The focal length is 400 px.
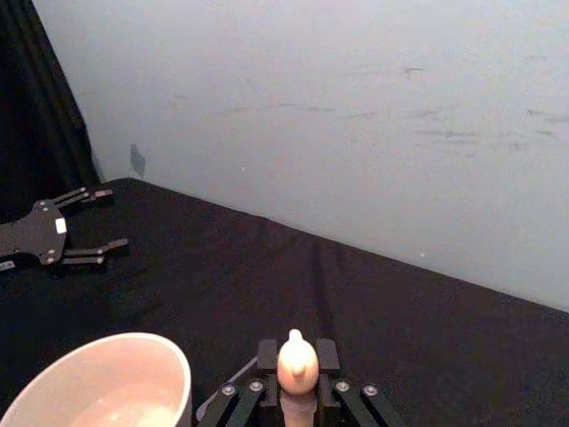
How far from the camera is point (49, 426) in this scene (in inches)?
11.43

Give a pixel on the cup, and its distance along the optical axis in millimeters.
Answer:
(56, 397), 300 millimeters

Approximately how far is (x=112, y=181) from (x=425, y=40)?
73.6 centimetres

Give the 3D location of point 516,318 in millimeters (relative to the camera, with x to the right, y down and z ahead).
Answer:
(217, 98, 373)

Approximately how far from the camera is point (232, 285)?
48.1 cm

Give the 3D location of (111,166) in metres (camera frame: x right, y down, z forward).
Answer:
(-0.410, -0.111, 0.943)

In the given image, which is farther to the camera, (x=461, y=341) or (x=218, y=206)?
(x=218, y=206)

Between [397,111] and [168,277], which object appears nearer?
[397,111]

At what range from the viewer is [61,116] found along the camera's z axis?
0.90 m

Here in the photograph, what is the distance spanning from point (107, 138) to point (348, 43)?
661 mm

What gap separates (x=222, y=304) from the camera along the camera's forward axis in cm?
45.2

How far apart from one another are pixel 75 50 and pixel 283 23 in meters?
0.56

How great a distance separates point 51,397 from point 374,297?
1.012 feet

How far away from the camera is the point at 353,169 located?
477 mm

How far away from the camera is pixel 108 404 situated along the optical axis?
12.78 inches

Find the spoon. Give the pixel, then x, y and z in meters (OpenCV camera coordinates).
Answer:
[296,360], at (0.004, 0.052, 0.140)

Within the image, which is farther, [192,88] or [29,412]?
[192,88]

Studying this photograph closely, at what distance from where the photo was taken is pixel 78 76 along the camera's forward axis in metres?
0.84

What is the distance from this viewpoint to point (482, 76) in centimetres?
34.4
